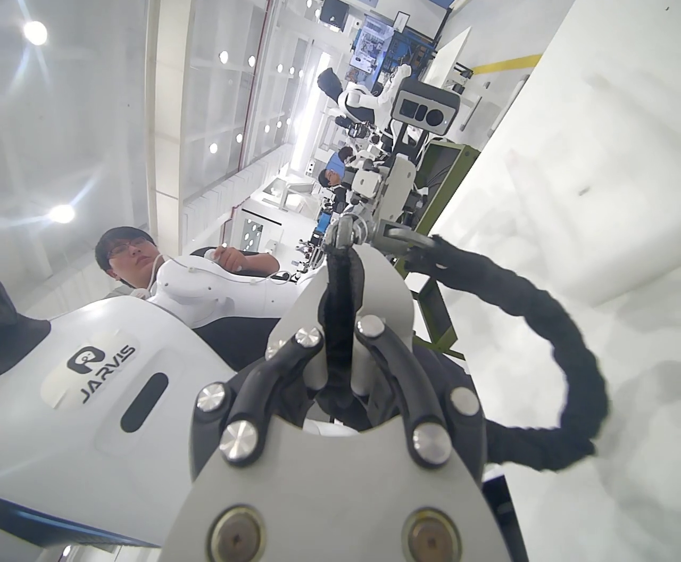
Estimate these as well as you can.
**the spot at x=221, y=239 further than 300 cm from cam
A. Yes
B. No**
A. Yes

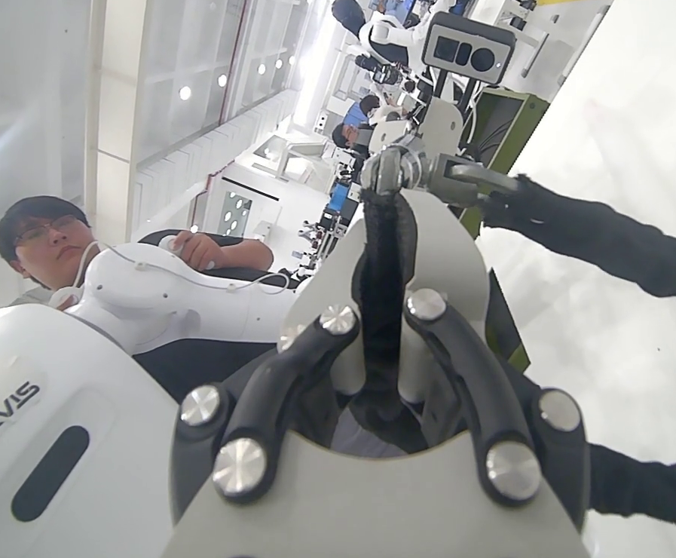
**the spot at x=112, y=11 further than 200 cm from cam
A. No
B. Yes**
B. Yes

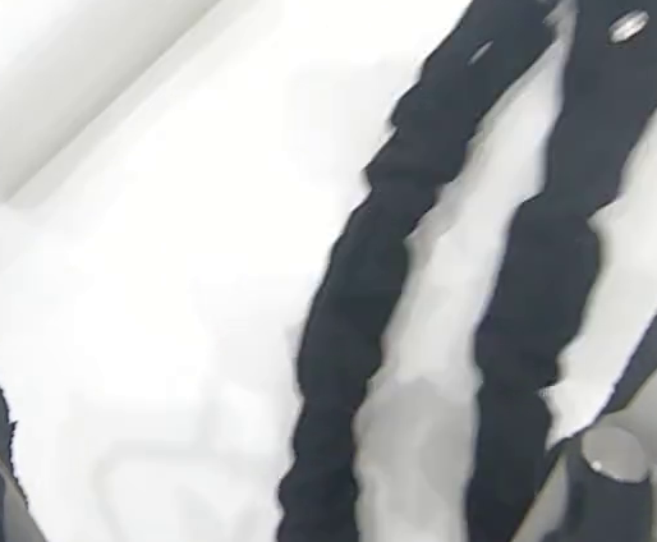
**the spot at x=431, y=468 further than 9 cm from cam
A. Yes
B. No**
A. Yes

